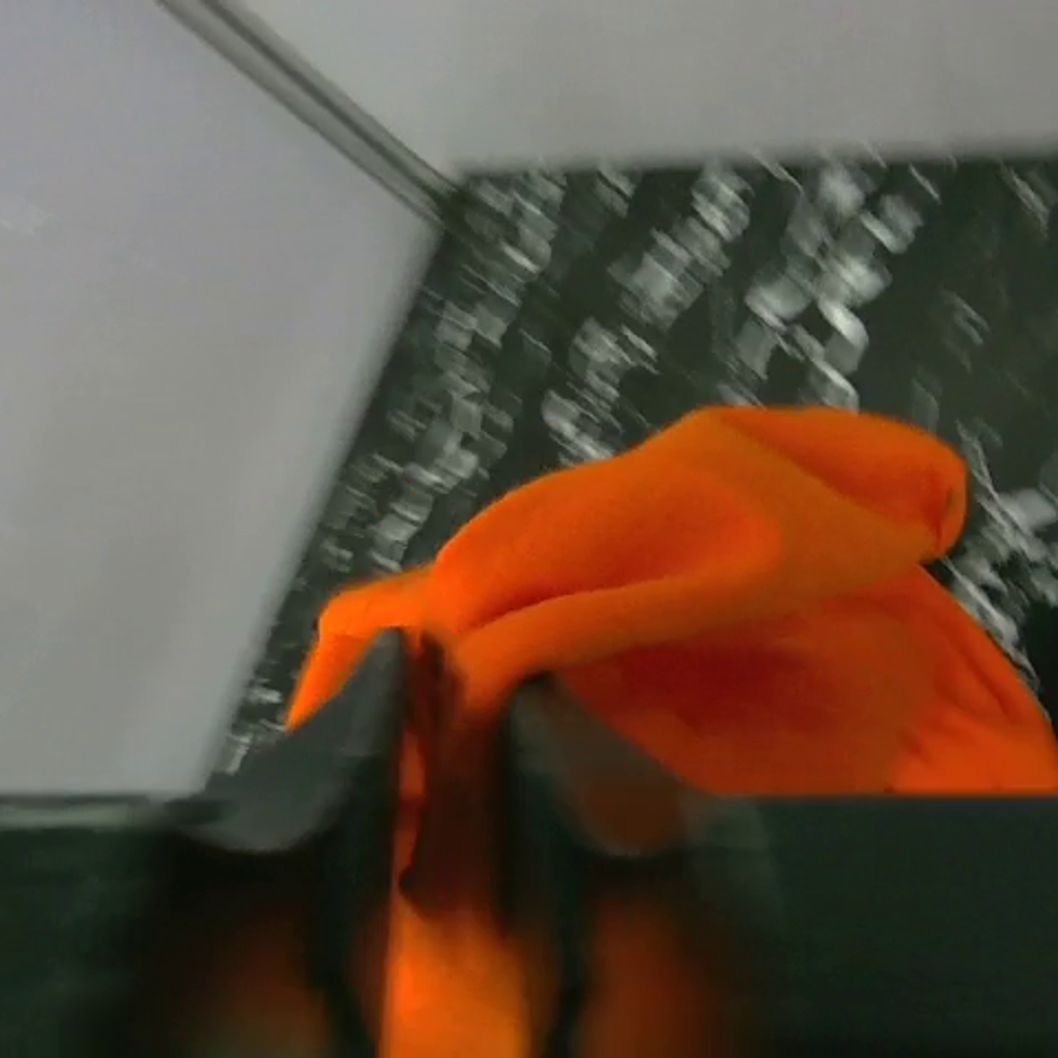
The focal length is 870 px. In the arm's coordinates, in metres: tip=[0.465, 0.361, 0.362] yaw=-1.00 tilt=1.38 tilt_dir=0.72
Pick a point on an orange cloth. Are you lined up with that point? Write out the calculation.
Orange cloth: pixel (719, 583)
Spot straight below the gripper: (930, 837)
Error right in the picture ≈ 0.042 m (measured in the arm's xy plane; from this camera angle, the point appears left of the landing spot)
Error up in the picture ≈ 0.006 m
Picture right, in the arm's axes = (cos(yaw), sin(yaw)) = (cos(-1.00), sin(-1.00)) = (0.540, -0.841)
Picture up, in the arm's axes = (-sin(yaw), cos(yaw)) = (0.841, 0.540)
Move = error right × picture right + error up × picture up = 0.042 × (0.540, -0.841) + 0.006 × (0.841, 0.540) = (0.028, -0.032) m
Target = tip + move = (0.465, 0.361) + (0.028, -0.032) = (0.493, 0.329) m
Distance to move = √(0.028² + (-0.032)²) = 0.043 m
Lined up (within 0.02 m)? 0.043 ≥ 0.02, so no
